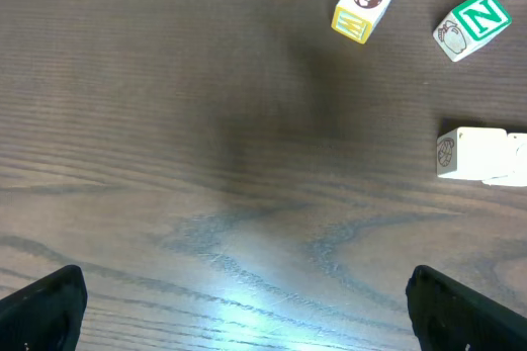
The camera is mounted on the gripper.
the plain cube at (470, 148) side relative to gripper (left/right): right
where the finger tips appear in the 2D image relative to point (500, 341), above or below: above
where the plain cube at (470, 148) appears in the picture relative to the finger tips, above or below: above
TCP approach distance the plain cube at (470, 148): 12.2 cm
